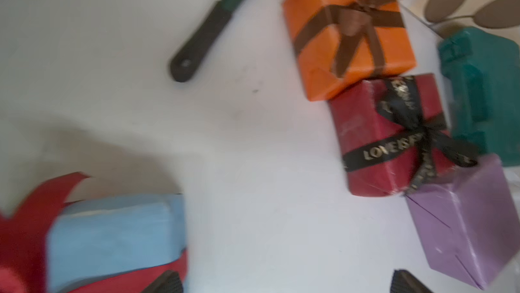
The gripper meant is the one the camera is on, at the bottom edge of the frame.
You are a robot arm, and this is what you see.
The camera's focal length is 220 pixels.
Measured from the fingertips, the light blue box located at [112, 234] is 5 inches away.
